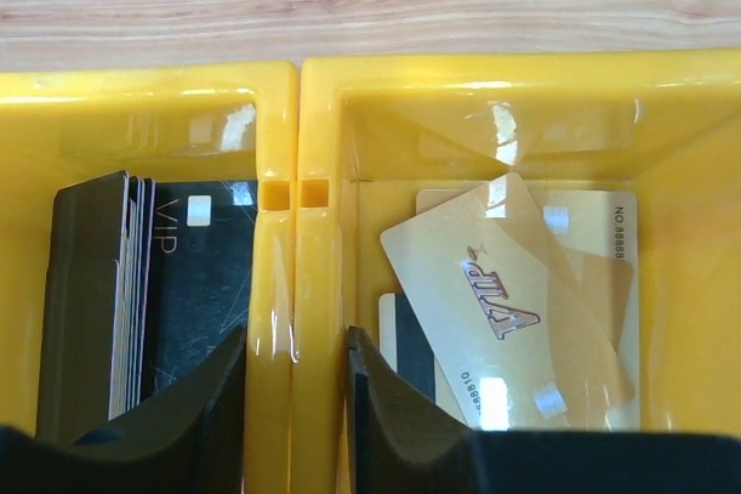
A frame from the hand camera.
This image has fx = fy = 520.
**Question:** Is the yellow tray at (700, 129) on the gripper's line, within 2 in?
Options: No | Yes
**Answer:** No

**Question:** How much distance separates the camera from the tan card at (514, 331)?
Options: 26.6 in | 13.6 in | 6.9 in
**Answer:** 6.9 in

**Question:** What left-right shift would put the TCP in line with the tan card at (514, 331)?
Options: 2.8 in to the left | 2.8 in to the right
**Answer:** 2.8 in to the right

**Question:** What's the approach distance from the fingertips to the yellow tray at (700, 129)?
Options: 2.8 in | 0.8 in | 5.4 in | 1.5 in
**Answer:** 1.5 in

